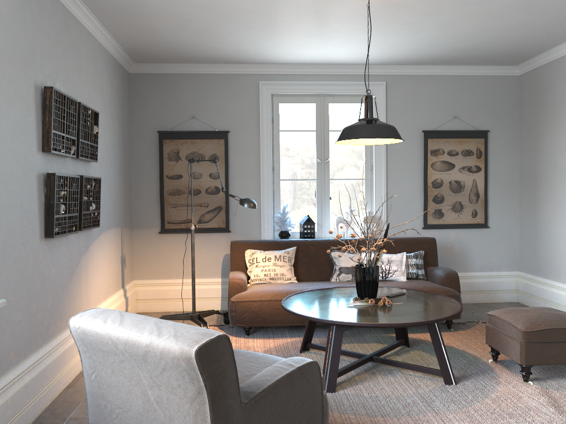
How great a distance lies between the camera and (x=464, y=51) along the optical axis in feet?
17.2

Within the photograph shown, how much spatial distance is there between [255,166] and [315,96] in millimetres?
1061

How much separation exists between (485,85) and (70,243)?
478 centimetres

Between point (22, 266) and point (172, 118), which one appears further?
point (172, 118)

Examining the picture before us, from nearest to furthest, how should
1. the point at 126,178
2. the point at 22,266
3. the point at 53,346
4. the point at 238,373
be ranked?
the point at 238,373 → the point at 22,266 → the point at 53,346 → the point at 126,178

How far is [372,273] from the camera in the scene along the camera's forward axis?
369 cm

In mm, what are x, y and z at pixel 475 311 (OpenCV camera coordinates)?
(2073, 1078, 5522)

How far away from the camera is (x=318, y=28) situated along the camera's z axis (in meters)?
4.47

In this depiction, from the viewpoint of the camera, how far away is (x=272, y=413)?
2032 mm

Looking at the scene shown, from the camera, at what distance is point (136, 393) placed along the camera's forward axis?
200 cm

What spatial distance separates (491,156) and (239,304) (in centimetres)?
348

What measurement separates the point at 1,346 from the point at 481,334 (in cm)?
379

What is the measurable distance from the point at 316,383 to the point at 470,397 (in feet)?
4.63

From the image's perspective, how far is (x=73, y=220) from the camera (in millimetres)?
3615

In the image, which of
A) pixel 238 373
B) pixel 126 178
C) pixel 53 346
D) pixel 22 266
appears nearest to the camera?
pixel 238 373

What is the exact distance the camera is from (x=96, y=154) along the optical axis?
13.8 ft

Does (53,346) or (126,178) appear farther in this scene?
(126,178)

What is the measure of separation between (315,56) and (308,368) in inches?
153

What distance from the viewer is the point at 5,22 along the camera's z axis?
276 centimetres

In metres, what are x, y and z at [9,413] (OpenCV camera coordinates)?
(-1.41, 1.04, 2.66)

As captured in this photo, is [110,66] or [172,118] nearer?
[110,66]

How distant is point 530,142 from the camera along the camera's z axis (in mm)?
5743

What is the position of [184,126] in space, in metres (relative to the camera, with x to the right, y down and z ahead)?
(-1.10, -0.95, 5.71)
